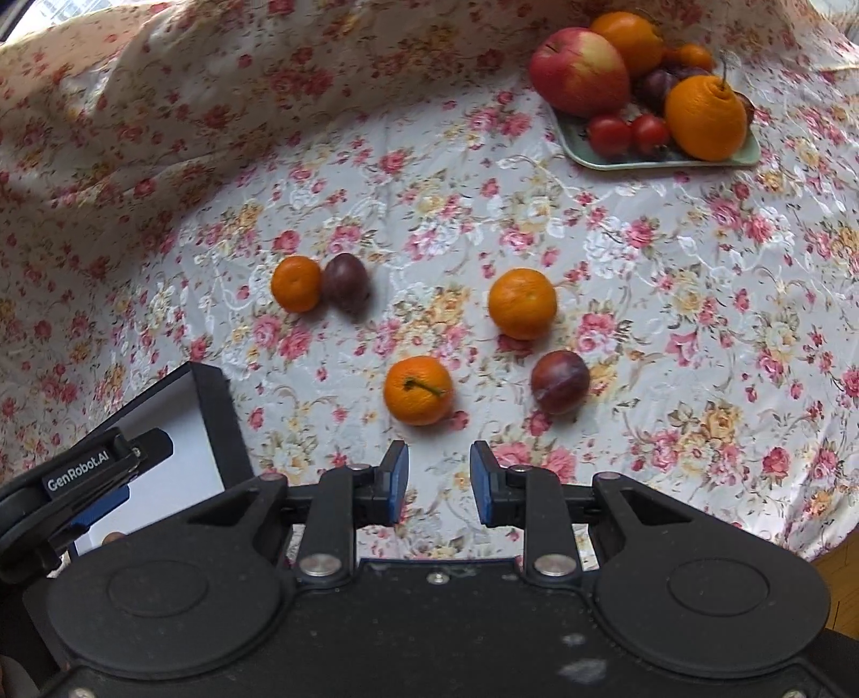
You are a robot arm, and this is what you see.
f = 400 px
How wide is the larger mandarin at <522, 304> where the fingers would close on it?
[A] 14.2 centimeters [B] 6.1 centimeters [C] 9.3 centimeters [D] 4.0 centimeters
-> D
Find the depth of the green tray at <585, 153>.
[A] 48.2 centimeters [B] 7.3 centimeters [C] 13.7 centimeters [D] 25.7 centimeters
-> D
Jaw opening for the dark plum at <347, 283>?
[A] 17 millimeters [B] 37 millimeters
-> B
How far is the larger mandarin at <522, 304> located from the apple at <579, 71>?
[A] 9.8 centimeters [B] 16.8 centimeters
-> B
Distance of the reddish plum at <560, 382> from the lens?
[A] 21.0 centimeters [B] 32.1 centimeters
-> A
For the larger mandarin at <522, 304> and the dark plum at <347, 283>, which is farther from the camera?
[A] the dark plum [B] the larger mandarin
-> A
